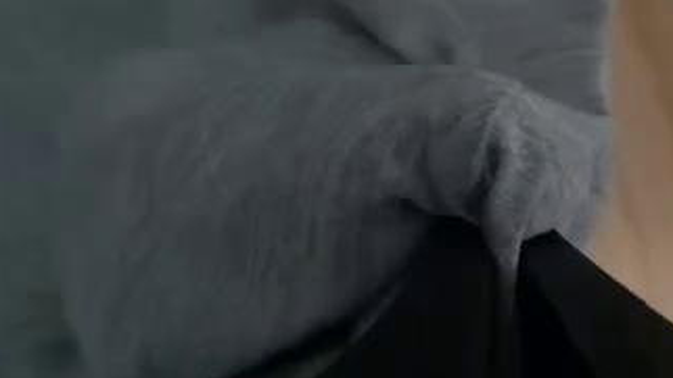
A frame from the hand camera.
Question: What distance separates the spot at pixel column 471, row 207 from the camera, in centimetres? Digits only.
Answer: 10.0

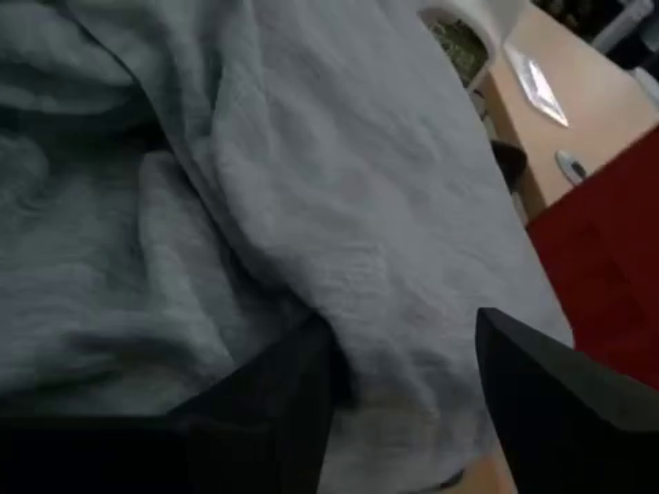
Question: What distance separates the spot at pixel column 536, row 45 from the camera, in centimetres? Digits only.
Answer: 76.6

